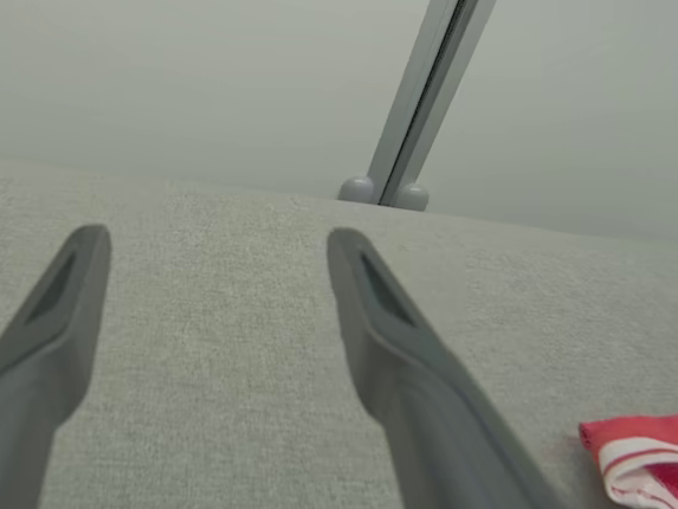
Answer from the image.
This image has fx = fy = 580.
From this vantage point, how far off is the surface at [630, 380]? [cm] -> That's 30.8 centimetres.
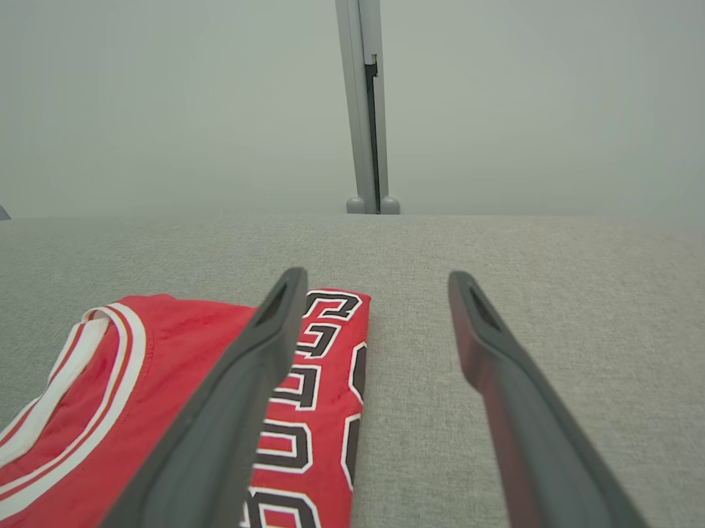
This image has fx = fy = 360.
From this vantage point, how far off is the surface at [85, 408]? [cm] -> That's 22.6 centimetres.
